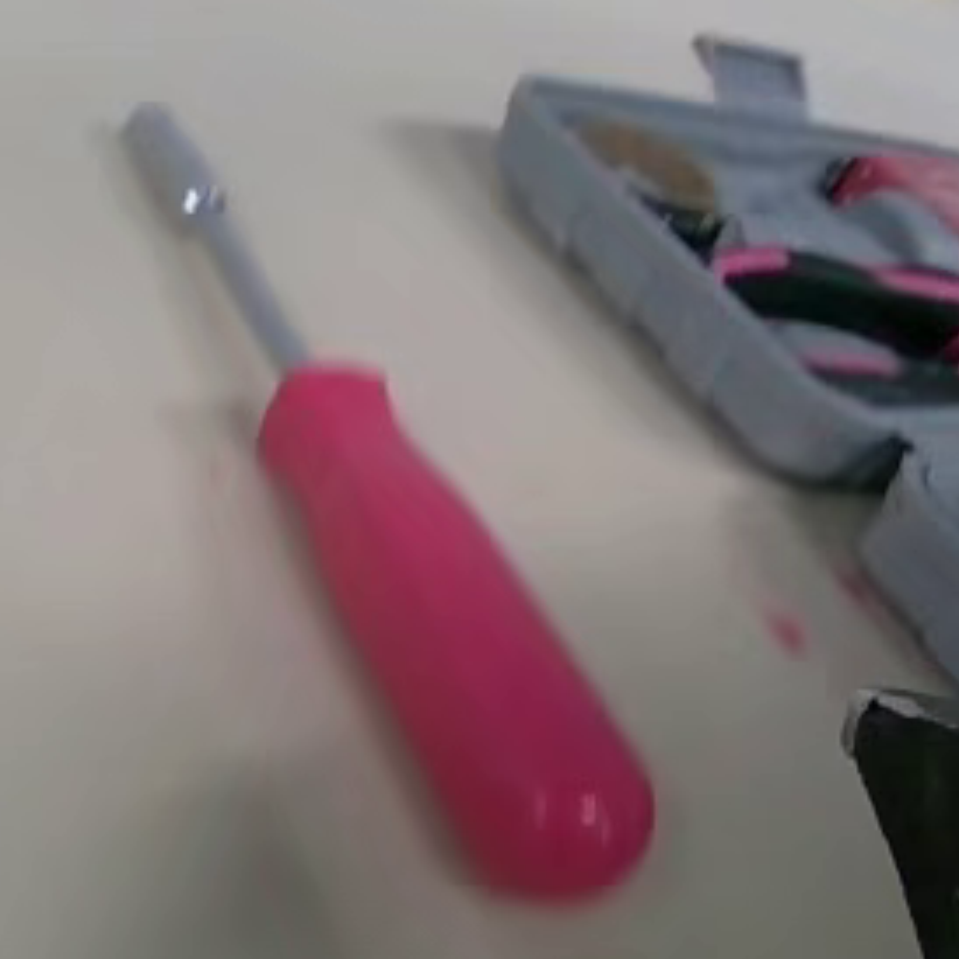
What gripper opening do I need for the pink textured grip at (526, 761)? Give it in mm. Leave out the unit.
22
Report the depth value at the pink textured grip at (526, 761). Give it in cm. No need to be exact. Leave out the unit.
15
